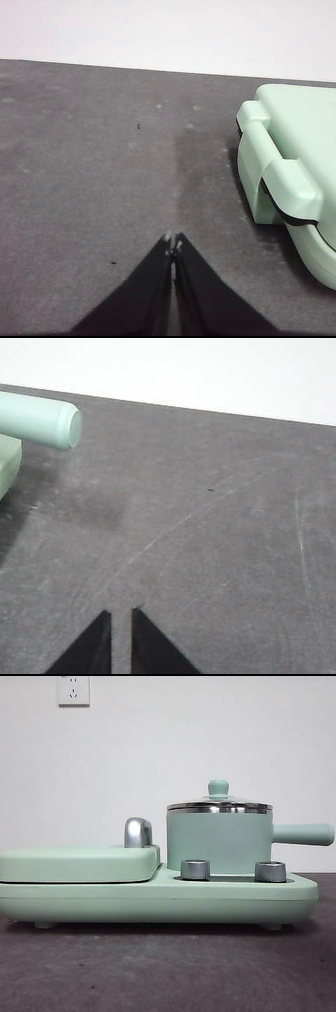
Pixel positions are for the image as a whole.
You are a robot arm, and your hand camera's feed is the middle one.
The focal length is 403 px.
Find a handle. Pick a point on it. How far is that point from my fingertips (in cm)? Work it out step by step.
Where the fingertips would meet: pixel (123, 623), depth ≈ 12.3 cm
Handle: pixel (19, 415), depth ≈ 26.8 cm
Forward = object depth − fingertip depth = 26.8 − 12.3 = 14.5 cm
Right of the fingertips ≈ -6.8 cm
Down from the fingertips ≈ -10.3 cm
Straight-line distance = √(forward² + right² + down²) = √(14.5² + (-6.8)² + (-10.3)²) = 19.0 cm
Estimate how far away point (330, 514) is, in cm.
43.4
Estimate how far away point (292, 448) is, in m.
0.58
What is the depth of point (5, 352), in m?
0.69
